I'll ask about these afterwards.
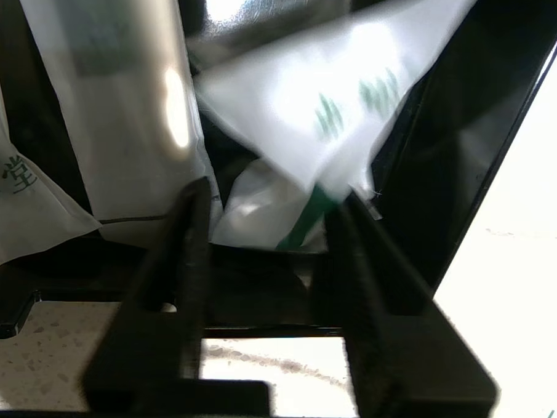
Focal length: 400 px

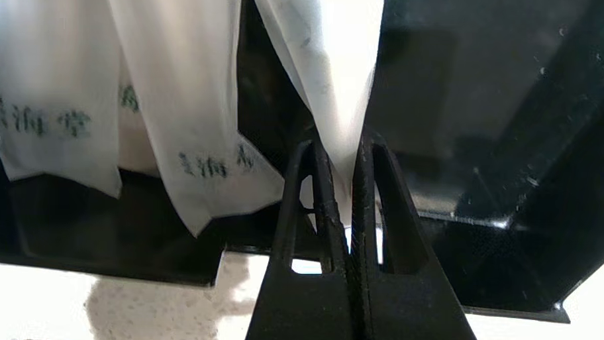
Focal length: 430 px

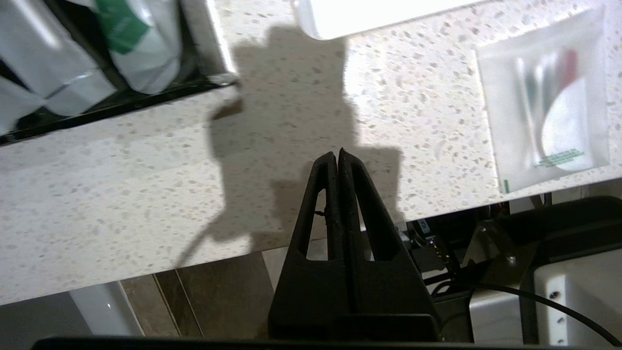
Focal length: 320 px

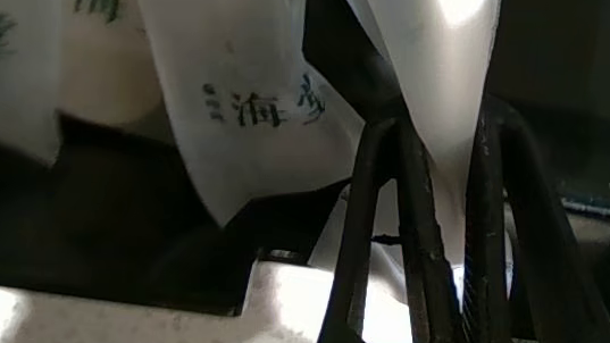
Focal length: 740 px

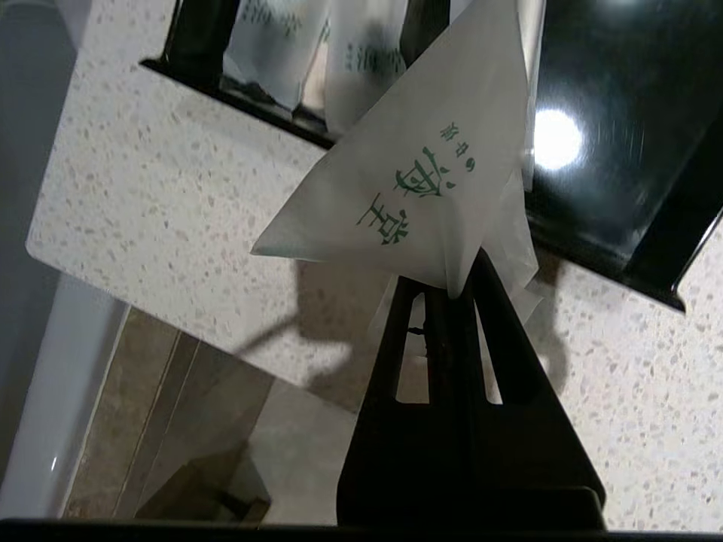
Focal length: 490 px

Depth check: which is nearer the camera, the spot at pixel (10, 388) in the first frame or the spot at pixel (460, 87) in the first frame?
The spot at pixel (460, 87) in the first frame.
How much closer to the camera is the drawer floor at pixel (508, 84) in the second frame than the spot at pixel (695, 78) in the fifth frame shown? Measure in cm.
3.3 cm.
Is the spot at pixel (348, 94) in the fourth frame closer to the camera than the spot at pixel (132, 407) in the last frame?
Yes.
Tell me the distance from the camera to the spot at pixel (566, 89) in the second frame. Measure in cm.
14.5 cm.
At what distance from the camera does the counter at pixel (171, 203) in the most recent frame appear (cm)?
24.0 cm.
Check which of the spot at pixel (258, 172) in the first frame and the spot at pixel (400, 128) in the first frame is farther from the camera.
The spot at pixel (400, 128) in the first frame.
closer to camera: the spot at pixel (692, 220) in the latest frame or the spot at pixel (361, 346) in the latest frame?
The spot at pixel (692, 220) in the latest frame.
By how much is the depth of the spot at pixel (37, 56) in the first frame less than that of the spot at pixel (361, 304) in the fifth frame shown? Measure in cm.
12.4 cm.
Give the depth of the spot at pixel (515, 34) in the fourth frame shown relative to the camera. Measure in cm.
15.1 cm.
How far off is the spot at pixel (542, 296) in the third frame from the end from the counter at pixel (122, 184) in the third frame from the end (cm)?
39.9 cm.
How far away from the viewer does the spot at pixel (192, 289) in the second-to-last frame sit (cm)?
13.6 cm.
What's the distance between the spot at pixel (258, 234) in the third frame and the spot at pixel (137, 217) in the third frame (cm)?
8.8 cm.
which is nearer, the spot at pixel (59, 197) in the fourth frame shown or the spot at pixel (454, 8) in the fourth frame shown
The spot at pixel (454, 8) in the fourth frame shown.
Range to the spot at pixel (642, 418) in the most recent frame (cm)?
21.1 cm.
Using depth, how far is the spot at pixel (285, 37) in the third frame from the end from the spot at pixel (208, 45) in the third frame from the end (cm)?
4.8 cm.
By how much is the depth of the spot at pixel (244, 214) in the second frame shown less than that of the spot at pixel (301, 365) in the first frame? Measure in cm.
5.2 cm.
